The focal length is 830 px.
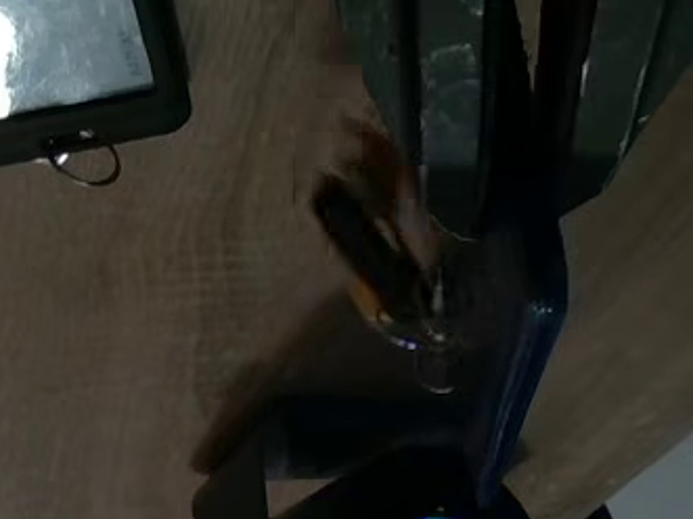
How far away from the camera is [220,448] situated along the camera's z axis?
0.436 metres

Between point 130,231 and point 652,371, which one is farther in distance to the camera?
point 652,371

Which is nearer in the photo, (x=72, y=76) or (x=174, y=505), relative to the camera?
(x=72, y=76)

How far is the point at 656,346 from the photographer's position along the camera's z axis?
491mm

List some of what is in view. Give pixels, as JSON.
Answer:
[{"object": "keys", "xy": [379, 254]}, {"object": "ring", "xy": [61, 168]}]

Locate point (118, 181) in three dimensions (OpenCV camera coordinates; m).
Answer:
(-0.069, -0.024, 0.264)

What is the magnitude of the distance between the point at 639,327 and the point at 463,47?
16.70 inches

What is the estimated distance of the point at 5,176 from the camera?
0.819 feet

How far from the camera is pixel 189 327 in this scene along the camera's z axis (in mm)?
340

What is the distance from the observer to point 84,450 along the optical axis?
0.395 metres

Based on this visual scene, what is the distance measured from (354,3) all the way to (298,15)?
0.168 meters

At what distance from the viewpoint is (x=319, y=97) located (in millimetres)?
260

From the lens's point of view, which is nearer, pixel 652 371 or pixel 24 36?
pixel 24 36

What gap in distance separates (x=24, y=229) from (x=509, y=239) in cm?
21.4

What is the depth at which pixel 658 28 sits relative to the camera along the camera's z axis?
0.232 ft

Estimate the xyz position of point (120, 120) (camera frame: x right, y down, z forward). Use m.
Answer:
(-0.060, -0.037, 0.233)

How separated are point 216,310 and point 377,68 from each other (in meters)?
0.268

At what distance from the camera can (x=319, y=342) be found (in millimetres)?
378
